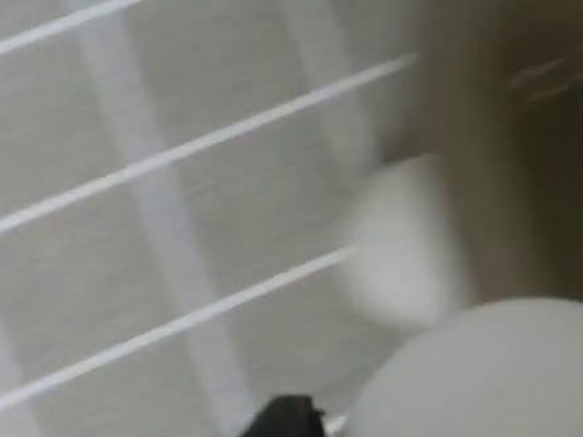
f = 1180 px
- distance camera to the spot at [247, 155]: 29.8 cm
- nearer of the spot at [440, 133] and the spot at [121, 385]: the spot at [440, 133]
- point-to-point distance the spot at [578, 256]–the spot at [175, 322]: 10.0 cm
- depth to the spot at [298, 299]: 29.8 cm
- depth of the spot at [331, 404]: 29.8 cm
- true distance the spot at [247, 155] to the spot at [121, 385]: 6.3 cm
- line length the spot at [331, 404] to the spot at [298, 299]: 2.7 cm
